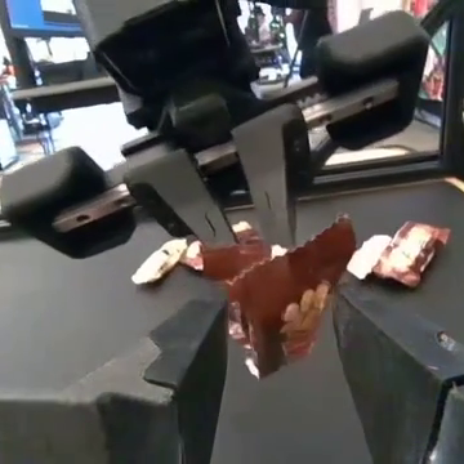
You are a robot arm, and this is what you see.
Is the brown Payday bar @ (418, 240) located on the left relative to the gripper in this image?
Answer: no
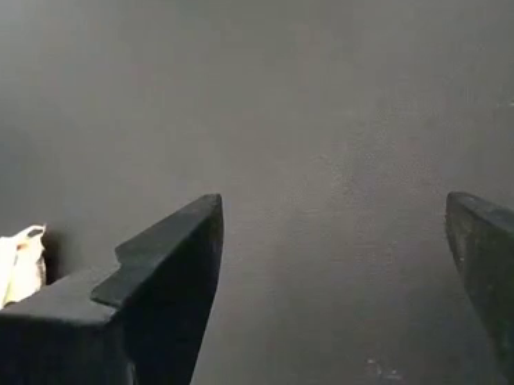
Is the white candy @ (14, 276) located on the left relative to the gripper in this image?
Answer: yes
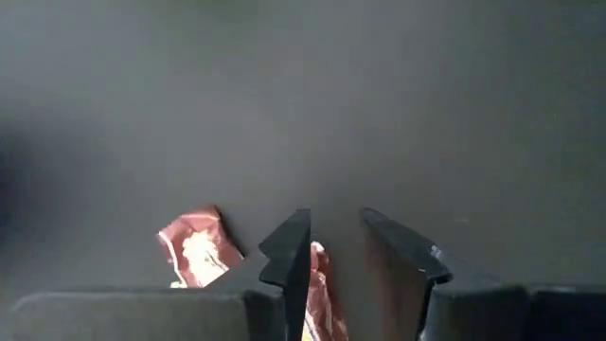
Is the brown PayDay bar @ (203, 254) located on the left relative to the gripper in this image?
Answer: yes
